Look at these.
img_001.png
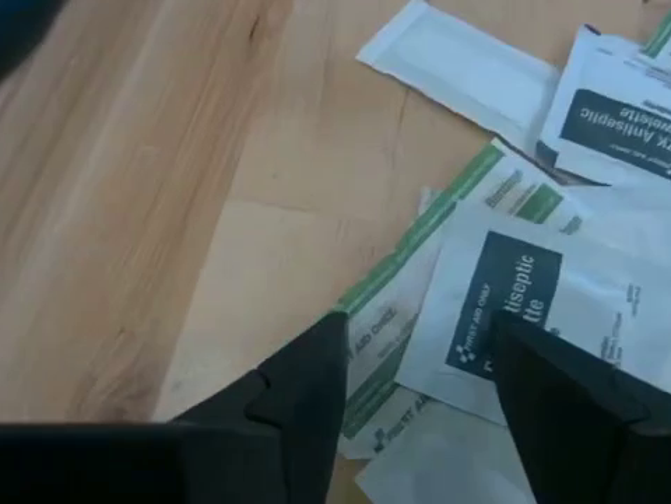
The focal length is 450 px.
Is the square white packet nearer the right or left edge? Right.
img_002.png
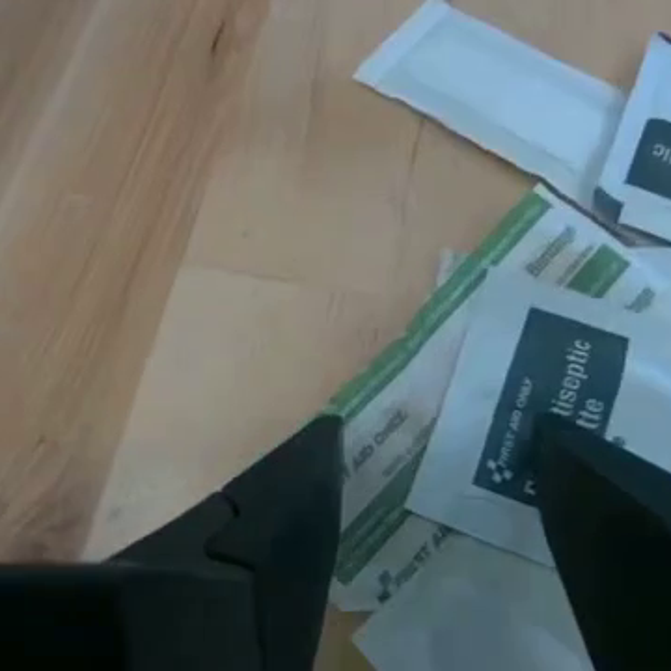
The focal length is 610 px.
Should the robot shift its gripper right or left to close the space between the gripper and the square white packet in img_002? Right.
